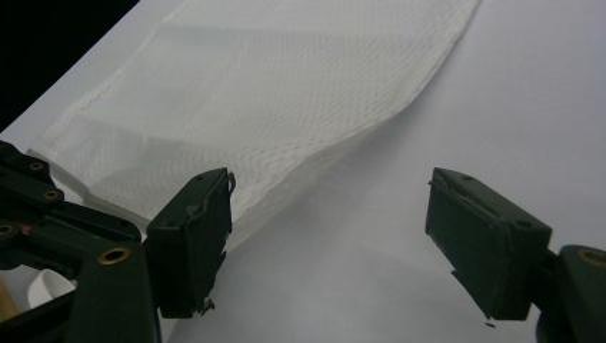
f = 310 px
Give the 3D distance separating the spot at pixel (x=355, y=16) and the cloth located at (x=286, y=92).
About 9.5 centimeters.
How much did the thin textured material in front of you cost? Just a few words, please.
Can't tell from the photo.
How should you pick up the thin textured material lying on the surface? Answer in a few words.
Pinch a raised edge gently.
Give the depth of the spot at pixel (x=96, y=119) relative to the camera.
About 35.3 centimeters.
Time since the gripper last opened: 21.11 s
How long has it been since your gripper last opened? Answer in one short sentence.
It has been 21.11 s since my gripper last opened.
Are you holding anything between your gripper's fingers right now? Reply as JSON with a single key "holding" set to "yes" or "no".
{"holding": "no"}
